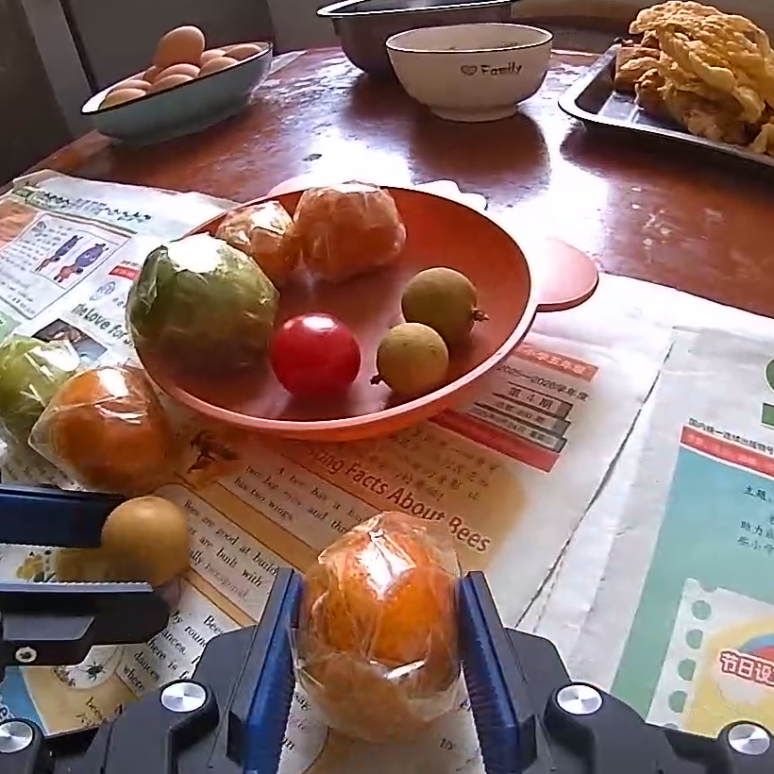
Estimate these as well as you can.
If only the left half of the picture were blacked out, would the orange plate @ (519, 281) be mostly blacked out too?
No

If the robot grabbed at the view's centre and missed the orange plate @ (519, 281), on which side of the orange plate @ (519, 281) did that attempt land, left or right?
Left

